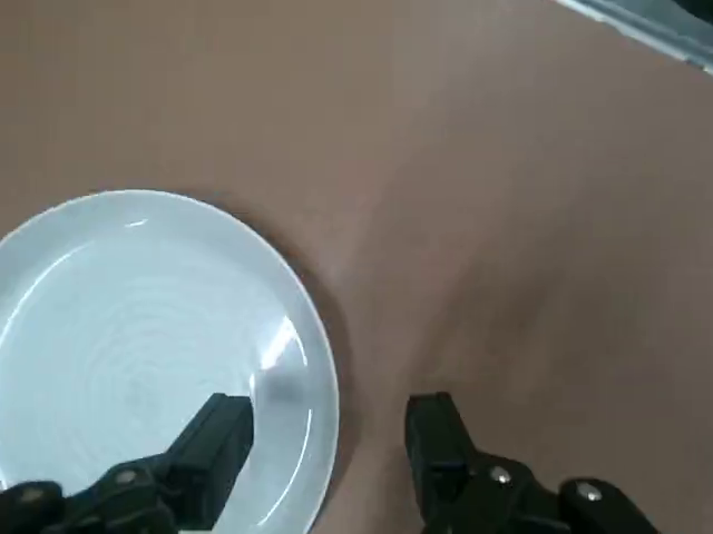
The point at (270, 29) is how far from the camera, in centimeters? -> The depth is 20.4 centimeters.
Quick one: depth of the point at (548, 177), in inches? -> I'd say 7.3 inches.
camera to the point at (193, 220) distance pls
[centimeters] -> Somewhere near 19.0 centimeters.
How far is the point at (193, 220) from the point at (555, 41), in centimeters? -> Roughly 17.9 centimeters.
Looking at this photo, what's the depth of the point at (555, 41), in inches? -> Its depth is about 7.4 inches.
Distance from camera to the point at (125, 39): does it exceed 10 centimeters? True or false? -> True
